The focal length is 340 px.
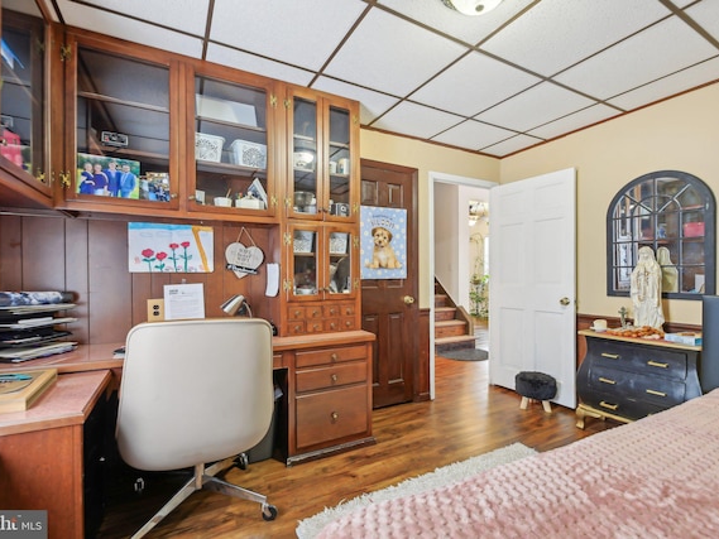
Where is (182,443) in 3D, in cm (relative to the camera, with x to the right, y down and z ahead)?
(-74, 73, 144)

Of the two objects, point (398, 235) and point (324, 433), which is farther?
point (398, 235)

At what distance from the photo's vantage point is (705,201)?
2364 mm

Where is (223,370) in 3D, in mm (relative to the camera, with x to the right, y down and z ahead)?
(-588, 437, 1474)

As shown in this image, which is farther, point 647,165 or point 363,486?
point 647,165

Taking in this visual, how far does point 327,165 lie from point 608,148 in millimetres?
2433

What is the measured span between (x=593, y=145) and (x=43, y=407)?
4023 mm

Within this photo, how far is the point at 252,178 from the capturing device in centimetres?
233

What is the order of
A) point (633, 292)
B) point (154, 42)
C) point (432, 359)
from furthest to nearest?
point (432, 359)
point (633, 292)
point (154, 42)

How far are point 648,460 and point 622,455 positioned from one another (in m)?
0.06

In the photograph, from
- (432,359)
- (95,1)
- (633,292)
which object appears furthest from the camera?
(432,359)

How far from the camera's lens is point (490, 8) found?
1.61m

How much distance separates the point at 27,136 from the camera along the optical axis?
1.47 meters

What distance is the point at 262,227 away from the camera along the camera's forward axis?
98.3 inches

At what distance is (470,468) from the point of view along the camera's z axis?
2.08 metres

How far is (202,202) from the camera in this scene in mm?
2131

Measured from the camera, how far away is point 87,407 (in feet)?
4.24

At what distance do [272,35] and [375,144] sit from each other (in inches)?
55.7

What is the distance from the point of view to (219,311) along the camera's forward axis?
2.40 meters

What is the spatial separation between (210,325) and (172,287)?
3.35 feet

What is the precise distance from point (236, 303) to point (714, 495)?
2.21m

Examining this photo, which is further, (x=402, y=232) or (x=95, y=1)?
(x=402, y=232)

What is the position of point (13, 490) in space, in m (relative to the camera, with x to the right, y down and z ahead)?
(-1.16, 0.74, 1.16)
